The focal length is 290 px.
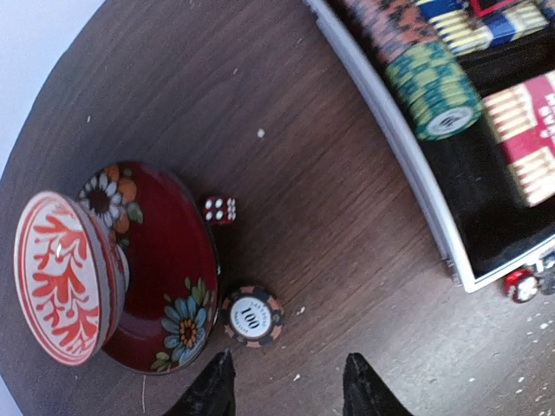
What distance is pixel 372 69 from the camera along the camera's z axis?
13.4cm

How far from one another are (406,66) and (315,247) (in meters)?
0.112

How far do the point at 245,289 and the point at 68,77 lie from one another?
0.999ft

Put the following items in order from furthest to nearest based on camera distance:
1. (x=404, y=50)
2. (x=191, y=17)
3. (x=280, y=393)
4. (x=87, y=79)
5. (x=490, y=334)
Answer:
(x=87, y=79) > (x=191, y=17) > (x=280, y=393) > (x=490, y=334) > (x=404, y=50)

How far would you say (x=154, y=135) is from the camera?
0.202m

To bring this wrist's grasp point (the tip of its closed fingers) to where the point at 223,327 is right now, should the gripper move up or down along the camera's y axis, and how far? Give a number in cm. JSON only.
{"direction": "down", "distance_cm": 2.1}

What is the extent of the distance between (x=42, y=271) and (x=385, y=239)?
25.6cm

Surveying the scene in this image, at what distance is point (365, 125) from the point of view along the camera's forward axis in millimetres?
166

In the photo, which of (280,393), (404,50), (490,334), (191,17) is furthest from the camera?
(191,17)

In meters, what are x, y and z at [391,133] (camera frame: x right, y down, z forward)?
(0.059, -0.046, 0.149)

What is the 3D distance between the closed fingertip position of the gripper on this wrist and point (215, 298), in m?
0.083

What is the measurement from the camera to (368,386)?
69mm

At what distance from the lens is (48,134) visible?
24.4 cm

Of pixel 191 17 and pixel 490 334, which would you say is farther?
pixel 191 17

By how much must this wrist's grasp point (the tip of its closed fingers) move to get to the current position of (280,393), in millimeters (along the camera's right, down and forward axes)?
(-4, 67, 80)

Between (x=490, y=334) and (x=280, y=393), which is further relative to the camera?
(x=280, y=393)

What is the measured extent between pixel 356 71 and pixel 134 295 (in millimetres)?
214

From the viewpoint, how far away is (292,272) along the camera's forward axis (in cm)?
17.3

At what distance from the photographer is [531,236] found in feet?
0.358

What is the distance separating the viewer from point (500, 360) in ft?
0.454

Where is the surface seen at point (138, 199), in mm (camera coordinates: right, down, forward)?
(-106, -12, 193)

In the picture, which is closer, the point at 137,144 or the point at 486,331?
the point at 486,331

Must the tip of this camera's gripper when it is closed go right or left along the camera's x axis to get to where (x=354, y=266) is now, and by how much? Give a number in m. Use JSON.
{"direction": "right", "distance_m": 0.039}

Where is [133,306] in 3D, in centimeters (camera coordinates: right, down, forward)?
(-11.4, 6.8, 19.4)

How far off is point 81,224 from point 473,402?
0.882 ft

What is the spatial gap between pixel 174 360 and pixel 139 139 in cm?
16.8

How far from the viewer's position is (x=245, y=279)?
18.0 centimetres
